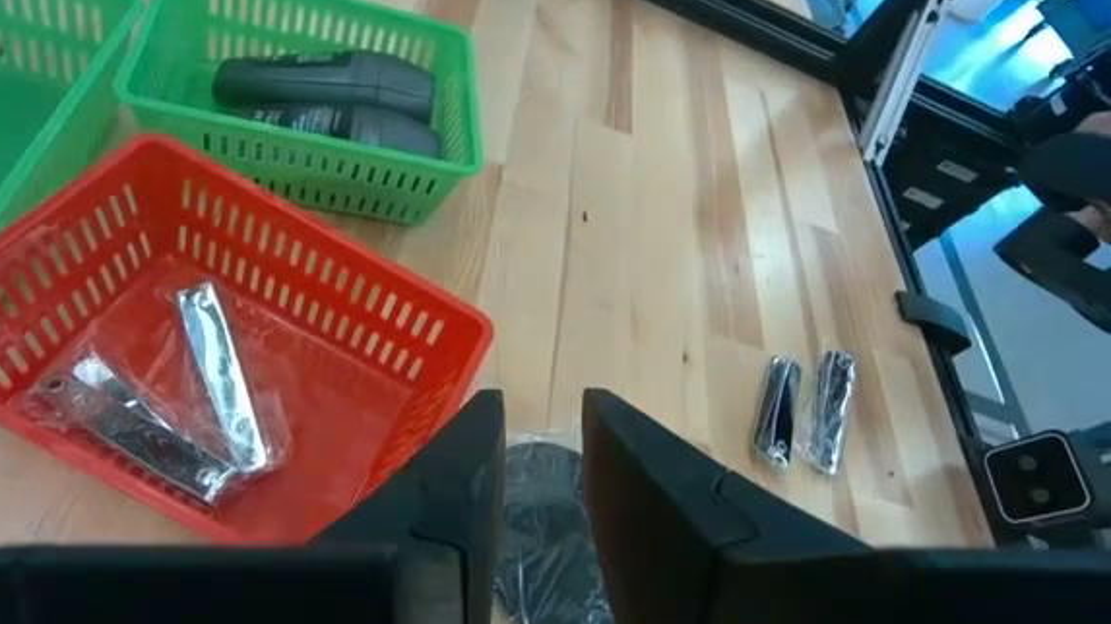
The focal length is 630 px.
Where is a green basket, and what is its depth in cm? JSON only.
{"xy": [229, 12], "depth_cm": 32.2}
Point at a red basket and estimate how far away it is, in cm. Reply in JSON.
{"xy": [161, 212], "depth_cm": 25.1}
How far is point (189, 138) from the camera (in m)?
0.259
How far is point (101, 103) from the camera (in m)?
0.261
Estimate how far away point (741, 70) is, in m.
0.571
